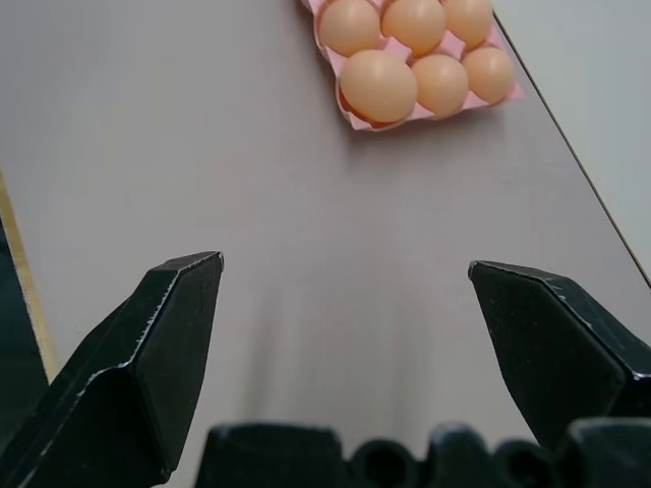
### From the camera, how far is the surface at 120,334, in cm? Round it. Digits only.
6

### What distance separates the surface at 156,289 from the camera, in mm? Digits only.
69

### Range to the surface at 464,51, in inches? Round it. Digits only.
11

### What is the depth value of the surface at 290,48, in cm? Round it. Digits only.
27

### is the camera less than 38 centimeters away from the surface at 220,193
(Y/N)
Y

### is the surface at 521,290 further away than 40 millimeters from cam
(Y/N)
Y

